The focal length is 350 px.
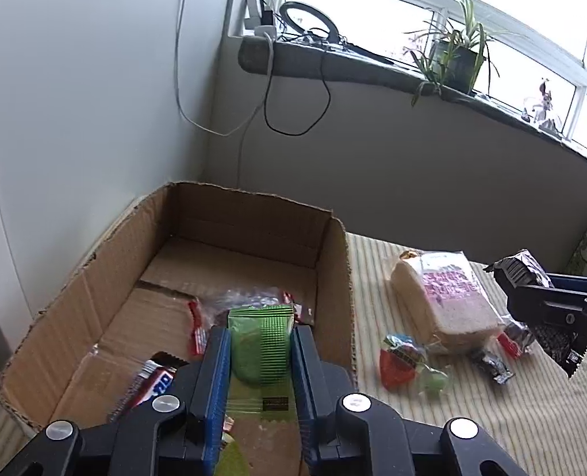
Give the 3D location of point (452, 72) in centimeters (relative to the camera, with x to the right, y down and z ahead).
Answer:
(36.3, -36.8, 67.2)

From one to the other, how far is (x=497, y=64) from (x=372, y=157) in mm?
1109

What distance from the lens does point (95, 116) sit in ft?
0.894

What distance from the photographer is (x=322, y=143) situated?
749 mm

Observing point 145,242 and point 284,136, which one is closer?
point 145,242

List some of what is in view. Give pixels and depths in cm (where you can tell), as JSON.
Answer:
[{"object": "box", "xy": [338, 277], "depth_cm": 26.9}, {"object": "little dark packet", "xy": [492, 366], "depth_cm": 27.4}, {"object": "bar", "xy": [525, 270], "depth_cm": 15.5}, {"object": "bread", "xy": [445, 300], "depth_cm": 30.0}, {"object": "potted plant", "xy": [453, 55], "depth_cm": 64.4}, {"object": "window ledge", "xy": [354, 61]}]

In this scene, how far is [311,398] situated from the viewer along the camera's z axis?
0.082m

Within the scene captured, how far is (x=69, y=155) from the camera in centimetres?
24.5

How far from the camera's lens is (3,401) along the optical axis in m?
0.107

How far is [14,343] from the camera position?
0.187 metres

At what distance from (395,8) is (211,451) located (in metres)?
1.587

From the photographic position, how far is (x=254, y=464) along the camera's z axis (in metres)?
0.172

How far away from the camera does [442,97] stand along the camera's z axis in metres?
0.685

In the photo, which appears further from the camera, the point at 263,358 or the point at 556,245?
the point at 556,245

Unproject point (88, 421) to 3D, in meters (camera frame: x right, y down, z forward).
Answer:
(-0.120, 0.110, 0.164)

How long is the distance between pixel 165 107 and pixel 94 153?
0.191 metres

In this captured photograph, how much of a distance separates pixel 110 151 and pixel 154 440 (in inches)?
12.98

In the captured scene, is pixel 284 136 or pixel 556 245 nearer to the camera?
pixel 284 136
